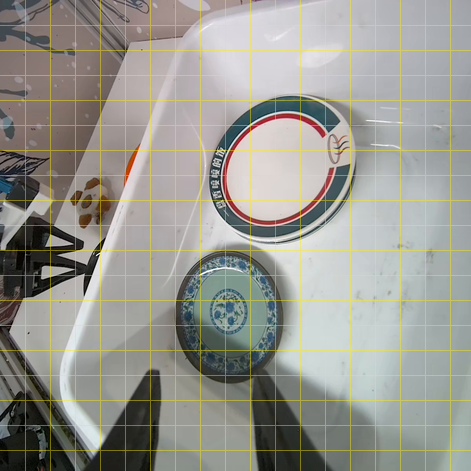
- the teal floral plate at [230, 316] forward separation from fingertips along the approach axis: 20.3 centimetres
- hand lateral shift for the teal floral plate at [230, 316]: 3.5 centimetres to the right
